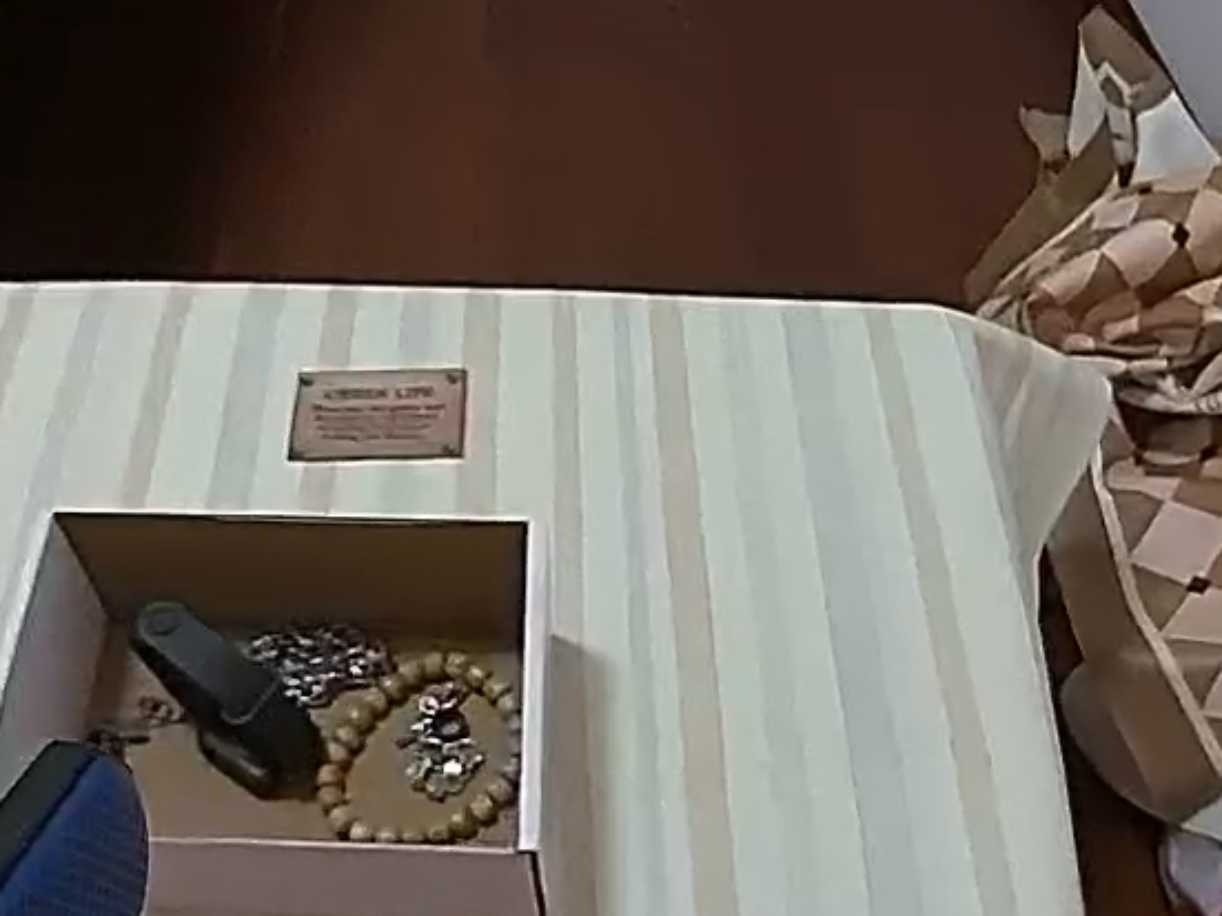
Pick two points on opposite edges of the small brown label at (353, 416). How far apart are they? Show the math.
Actual size ~ 7.7 cm
Edges: (290, 418), (467, 413)
Apparent size = sqrt((467 - 290)**2 + (418 - 413)**2) = 177 px
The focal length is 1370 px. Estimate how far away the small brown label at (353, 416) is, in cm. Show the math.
Distance from the camera = focal length * actual size / apparent size = 1370 * 7.7 / 177 = 59.6 cm
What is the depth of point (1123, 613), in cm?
83.4
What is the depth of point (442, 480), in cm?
54.9
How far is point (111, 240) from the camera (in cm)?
127.4
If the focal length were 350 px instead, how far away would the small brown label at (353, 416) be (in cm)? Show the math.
Distance from the camera = focal length * actual size / apparent size = 350 * 7.7 / 177 = 15.2 cm
